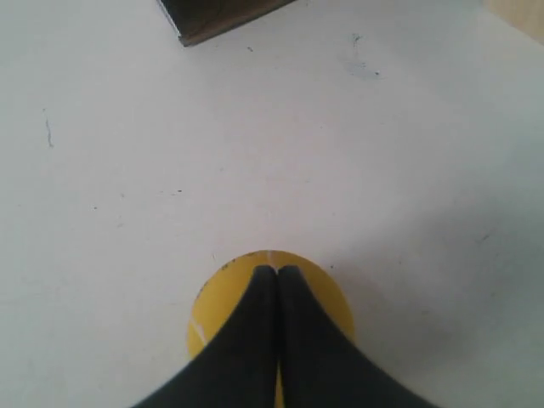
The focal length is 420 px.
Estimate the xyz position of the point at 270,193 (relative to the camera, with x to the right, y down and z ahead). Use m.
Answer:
(0.000, 0.004, 0.216)

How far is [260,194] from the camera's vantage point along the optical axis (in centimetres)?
21.7

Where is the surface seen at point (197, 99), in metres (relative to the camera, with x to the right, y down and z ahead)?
(-0.046, -0.055, 0.267)

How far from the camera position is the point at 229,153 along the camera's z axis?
237mm

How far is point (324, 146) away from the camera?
0.226 m

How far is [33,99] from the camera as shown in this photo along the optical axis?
0.301 metres

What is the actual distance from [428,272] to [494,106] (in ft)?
0.321

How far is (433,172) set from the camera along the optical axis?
0.202 m

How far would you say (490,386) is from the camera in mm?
150

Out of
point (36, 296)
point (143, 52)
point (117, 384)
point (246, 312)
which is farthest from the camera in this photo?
point (143, 52)

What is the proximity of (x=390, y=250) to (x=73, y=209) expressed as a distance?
174 millimetres

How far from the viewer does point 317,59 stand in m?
0.263

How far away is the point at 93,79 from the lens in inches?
11.76

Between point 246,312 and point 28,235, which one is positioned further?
point 28,235

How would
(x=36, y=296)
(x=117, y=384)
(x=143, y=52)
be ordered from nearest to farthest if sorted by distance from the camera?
(x=117, y=384), (x=36, y=296), (x=143, y=52)

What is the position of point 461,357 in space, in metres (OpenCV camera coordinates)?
(0.071, 0.064, 0.157)

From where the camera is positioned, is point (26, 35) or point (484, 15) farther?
point (26, 35)

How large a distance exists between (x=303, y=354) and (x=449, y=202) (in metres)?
0.141

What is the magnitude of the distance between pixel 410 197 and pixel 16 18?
36.4cm

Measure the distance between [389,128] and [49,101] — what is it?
0.760ft

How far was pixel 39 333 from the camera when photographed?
200 millimetres

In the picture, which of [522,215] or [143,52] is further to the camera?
[143,52]

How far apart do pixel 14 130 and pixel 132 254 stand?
0.147 metres
